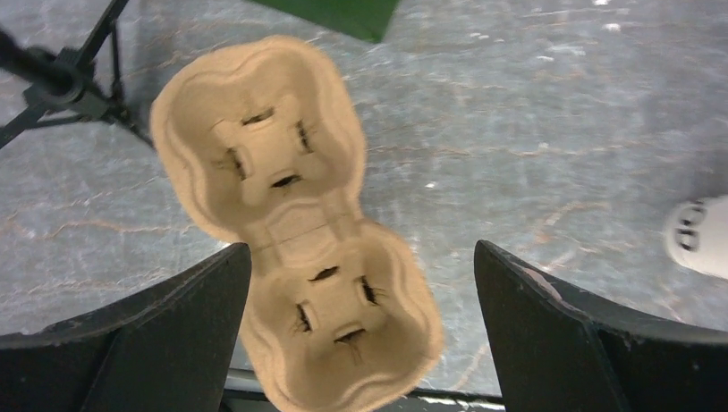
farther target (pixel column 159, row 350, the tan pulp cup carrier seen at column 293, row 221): tan pulp cup carrier seen at column 293, row 221
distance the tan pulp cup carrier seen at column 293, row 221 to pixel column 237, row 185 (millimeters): 56
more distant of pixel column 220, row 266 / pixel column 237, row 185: pixel column 237, row 185
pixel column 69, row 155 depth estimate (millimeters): 268
